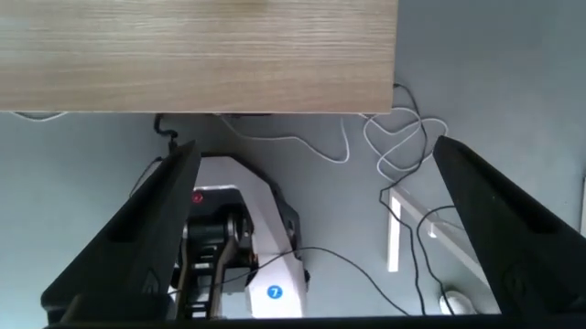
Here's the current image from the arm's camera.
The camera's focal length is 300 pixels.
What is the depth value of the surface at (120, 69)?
34.2 centimeters
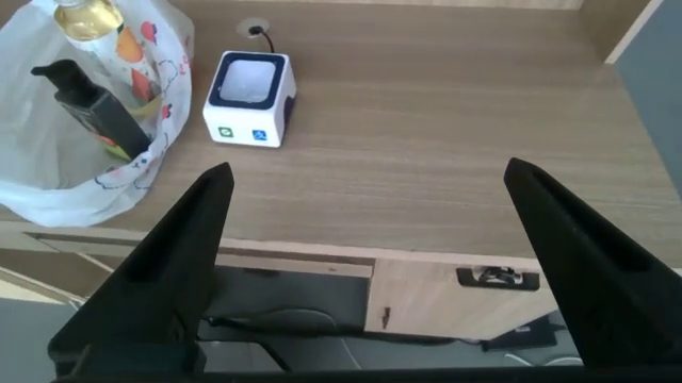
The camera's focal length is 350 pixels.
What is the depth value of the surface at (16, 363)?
98.2 centimeters
